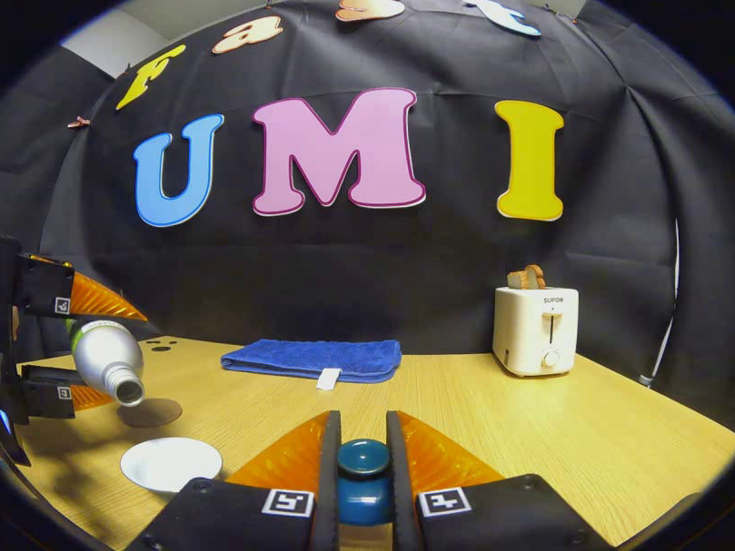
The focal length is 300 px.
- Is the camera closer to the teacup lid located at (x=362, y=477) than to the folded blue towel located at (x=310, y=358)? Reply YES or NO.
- YES
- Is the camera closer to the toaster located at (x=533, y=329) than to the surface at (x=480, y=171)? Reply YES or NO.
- YES
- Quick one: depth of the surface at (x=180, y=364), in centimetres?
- about 51.5 centimetres
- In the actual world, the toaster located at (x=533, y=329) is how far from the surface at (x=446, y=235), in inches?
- about 10.8 inches
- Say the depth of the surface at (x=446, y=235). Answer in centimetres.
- about 57.2 centimetres
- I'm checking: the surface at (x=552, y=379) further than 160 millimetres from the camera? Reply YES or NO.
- YES
